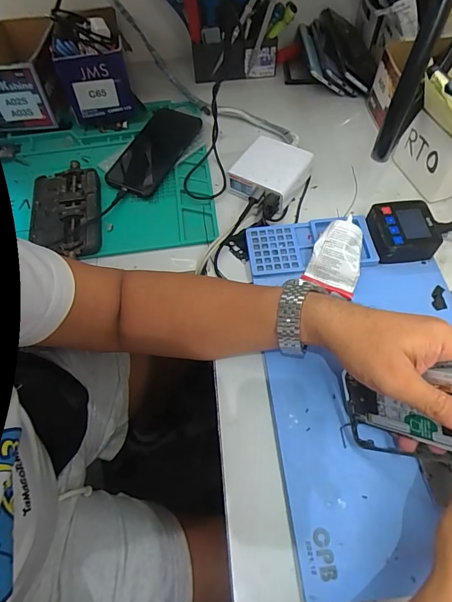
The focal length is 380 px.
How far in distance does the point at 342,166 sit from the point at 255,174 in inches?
6.08

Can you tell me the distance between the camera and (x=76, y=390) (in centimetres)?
57.5

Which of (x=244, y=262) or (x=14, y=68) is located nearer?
(x=244, y=262)

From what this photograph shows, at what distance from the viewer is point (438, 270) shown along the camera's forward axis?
0.45m

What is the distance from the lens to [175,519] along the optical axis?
549 mm

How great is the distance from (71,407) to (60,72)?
47.7 centimetres

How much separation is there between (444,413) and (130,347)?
301 millimetres

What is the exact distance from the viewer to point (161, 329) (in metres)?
0.39

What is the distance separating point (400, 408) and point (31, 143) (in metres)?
0.63

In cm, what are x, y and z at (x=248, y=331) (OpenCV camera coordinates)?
(2.1, 2.8, 35.7)

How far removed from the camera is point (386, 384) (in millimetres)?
285

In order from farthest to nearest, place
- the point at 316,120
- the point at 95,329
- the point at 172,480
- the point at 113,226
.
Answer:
the point at 172,480 → the point at 316,120 → the point at 113,226 → the point at 95,329

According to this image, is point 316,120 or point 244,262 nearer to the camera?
point 244,262

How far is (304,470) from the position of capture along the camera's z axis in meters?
0.35

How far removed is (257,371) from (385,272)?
0.20 m

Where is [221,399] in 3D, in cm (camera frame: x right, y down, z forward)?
(-0.5, 10.2, 39.3)

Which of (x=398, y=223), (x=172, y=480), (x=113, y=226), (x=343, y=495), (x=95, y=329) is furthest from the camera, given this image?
(x=172, y=480)

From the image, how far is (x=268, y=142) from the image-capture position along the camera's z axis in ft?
1.74

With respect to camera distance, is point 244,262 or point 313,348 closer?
point 313,348

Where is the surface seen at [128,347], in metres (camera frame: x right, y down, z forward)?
(-0.108, 0.051, 0.420)

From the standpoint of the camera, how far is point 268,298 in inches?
13.86

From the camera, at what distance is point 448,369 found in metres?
0.29

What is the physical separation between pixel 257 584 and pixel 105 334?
10.56 inches
